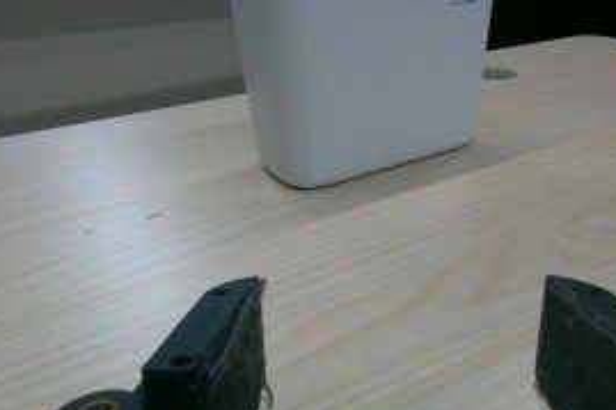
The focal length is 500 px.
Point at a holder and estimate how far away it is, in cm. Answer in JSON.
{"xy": [362, 79], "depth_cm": 26.5}
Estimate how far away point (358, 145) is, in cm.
28.6
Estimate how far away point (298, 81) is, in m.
0.250
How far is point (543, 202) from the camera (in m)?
0.273
